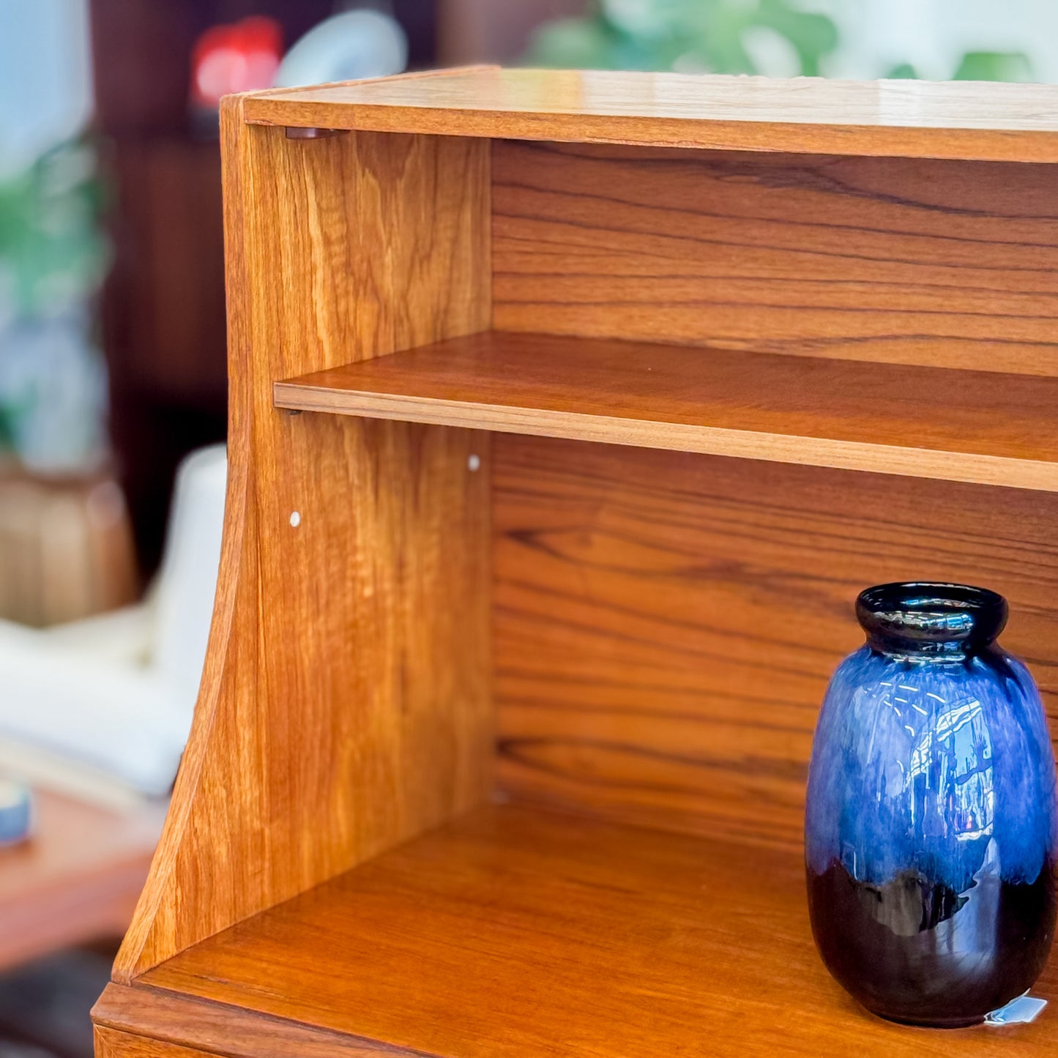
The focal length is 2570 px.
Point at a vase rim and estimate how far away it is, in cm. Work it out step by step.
Location: (930, 617)
Edges: (856, 616), (1005, 619)
Apparent size = √((1005 − 856)² + (619 − 616)²) = 149 px
Real size ≈ 10.5 cm
Depth = focal length × real size ÷ apparent size = 2570 × 10.5 ÷ 149 = 181.1 cm
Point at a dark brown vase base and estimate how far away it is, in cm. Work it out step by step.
Location: (933, 941)
Edges: (815, 936), (1050, 948)
Apparent size = √((1050 − 815)² + (948 − 936)²) = 235 px
Real size ≈ 16.7 cm
Depth = focal length × real size ÷ apparent size = 2570 × 16.7 ÷ 235 = 182.6 cm
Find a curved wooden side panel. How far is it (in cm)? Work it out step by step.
Location: (356, 553)
Edges: (285, 896), (381, 135)
Apparent size = √((381 − 285)² + (896 − 135)²) = 767 px
Real size ≈ 61.2 cm
Depth = focal length × real size ÷ apparent size = 2570 × 61.2 ÷ 767 = 205.1 cm
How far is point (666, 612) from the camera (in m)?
2.18
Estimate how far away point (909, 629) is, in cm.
179.6
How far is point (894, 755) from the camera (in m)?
1.80
